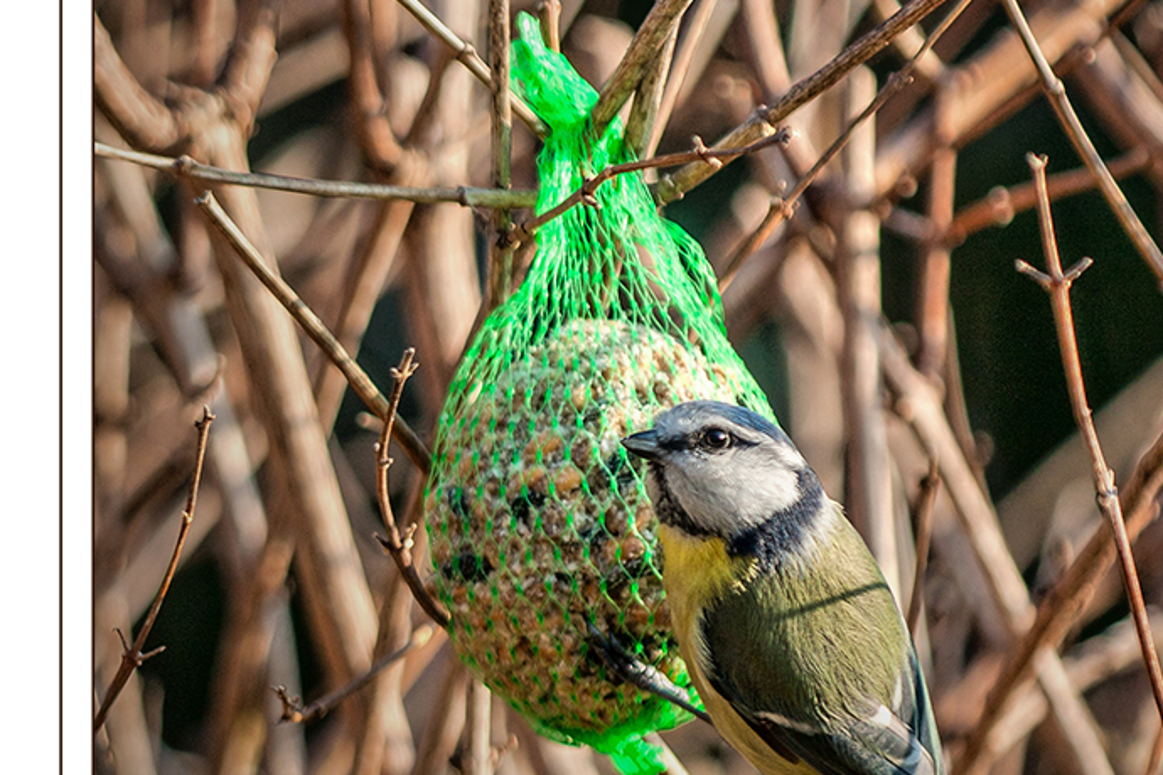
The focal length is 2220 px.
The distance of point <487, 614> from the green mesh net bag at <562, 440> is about 31 millimeters.
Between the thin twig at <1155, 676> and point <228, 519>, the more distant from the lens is point <228, 519>.
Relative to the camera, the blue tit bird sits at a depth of 368 millimeters.
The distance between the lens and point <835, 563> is 377 millimeters.
